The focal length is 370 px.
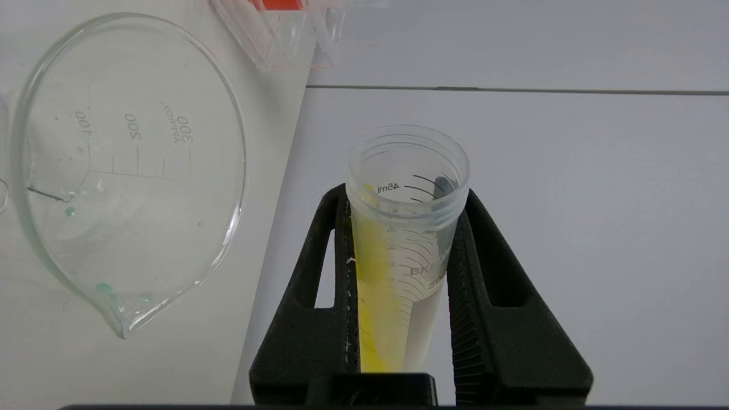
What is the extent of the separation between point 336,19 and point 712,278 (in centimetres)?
39.0

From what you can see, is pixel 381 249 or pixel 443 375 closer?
pixel 381 249

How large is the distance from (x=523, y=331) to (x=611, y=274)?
312 millimetres

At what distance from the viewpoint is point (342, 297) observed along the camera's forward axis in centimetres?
8.5

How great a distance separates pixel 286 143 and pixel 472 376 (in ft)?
1.19

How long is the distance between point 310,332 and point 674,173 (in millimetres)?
399

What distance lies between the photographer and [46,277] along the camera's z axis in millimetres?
173

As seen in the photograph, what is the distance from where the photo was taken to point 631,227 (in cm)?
33.2

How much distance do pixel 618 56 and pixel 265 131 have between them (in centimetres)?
37.0

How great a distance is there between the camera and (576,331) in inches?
12.41

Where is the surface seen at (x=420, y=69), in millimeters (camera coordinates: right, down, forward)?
(60, -161, 424)

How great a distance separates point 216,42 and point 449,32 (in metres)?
0.27

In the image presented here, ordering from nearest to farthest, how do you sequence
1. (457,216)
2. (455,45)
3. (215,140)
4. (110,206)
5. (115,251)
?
(457,216), (215,140), (110,206), (115,251), (455,45)

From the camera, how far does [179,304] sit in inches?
10.30

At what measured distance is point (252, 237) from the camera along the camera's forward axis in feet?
1.15

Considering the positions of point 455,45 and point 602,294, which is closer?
point 602,294

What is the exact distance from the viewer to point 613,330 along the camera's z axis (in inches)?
12.21

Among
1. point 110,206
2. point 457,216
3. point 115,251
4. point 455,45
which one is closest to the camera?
point 457,216

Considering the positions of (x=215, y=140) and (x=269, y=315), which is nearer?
(x=215, y=140)

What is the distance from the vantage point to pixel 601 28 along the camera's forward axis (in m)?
0.39

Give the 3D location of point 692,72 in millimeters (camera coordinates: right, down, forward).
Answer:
(320, -135, 362)

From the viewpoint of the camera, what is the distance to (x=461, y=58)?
41.7 centimetres

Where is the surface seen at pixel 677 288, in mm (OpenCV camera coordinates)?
(262, 66, 311)
